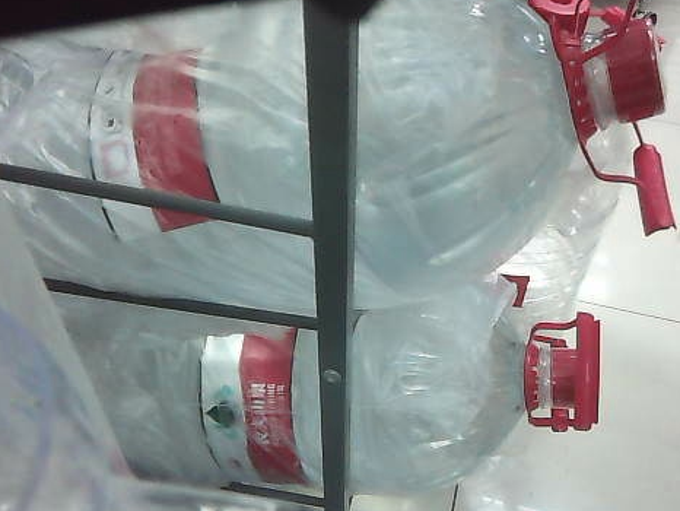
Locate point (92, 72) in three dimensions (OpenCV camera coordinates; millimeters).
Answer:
(-179, -133, 509)

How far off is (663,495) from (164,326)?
66.0cm

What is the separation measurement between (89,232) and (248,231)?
0.129 metres

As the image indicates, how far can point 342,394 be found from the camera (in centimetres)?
47.1

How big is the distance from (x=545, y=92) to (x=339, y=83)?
0.540 ft

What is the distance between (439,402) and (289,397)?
0.466 feet

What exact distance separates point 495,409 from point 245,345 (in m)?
0.248

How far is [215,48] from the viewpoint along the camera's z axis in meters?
0.436

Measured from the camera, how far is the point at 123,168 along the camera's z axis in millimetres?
465

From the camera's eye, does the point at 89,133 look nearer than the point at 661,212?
No

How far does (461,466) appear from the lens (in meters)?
0.609

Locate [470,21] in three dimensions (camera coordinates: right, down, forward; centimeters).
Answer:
(7.8, -13.9, 39.7)

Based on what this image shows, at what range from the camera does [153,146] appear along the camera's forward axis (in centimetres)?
45.1

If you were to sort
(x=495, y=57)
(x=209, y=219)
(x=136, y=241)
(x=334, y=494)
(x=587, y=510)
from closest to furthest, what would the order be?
(x=495, y=57) → (x=209, y=219) → (x=136, y=241) → (x=334, y=494) → (x=587, y=510)

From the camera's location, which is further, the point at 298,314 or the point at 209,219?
the point at 298,314

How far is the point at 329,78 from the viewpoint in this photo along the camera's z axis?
0.976ft

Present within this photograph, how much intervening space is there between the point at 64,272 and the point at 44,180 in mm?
123

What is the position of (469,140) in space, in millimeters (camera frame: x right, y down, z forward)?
(76, -68, 390)

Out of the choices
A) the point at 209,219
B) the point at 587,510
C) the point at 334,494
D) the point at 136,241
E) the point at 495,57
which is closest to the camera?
the point at 495,57

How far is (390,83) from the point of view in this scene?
383 mm

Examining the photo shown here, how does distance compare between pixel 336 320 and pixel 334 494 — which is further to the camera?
pixel 334 494

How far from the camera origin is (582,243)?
0.852 metres

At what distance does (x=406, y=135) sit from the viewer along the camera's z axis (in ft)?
1.262
